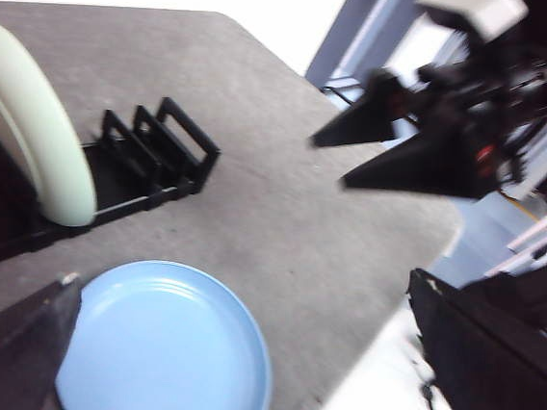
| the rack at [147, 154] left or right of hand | left |
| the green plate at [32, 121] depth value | 33.1 centimeters |
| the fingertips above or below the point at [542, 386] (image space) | above |
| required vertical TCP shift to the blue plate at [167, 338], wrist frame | down 22.8 centimeters |
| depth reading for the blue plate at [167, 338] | 43.4 centimeters |
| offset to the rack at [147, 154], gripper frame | left 11.8 centimeters, down 8.3 centimeters, forward 39.2 centimeters |
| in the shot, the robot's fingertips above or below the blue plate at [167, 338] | above |
